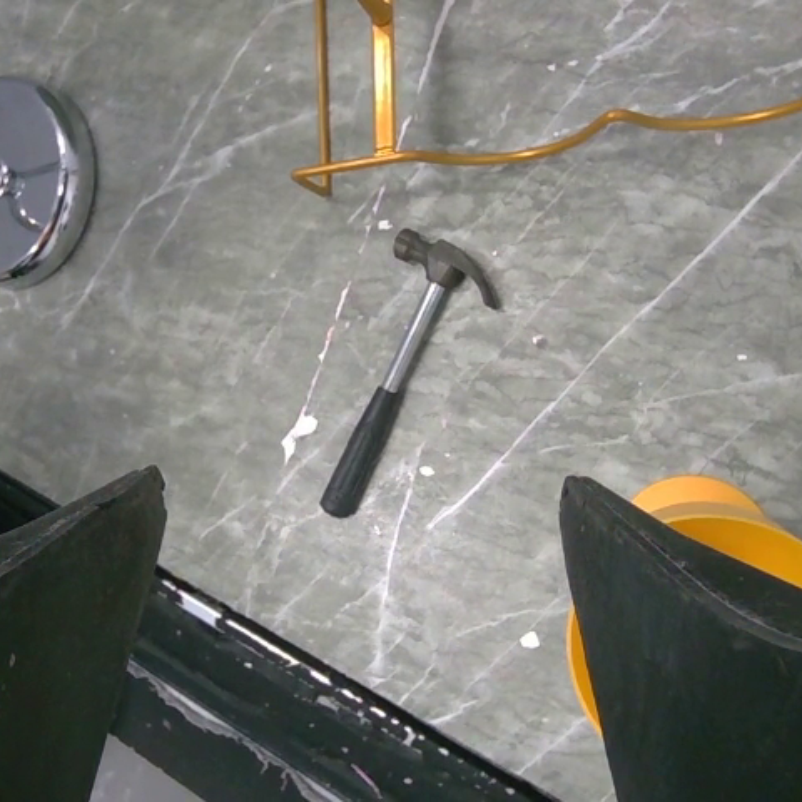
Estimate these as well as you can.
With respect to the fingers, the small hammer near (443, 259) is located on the right.
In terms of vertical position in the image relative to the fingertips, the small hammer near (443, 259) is further up.
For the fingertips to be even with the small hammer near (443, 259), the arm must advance 0.224 meters.
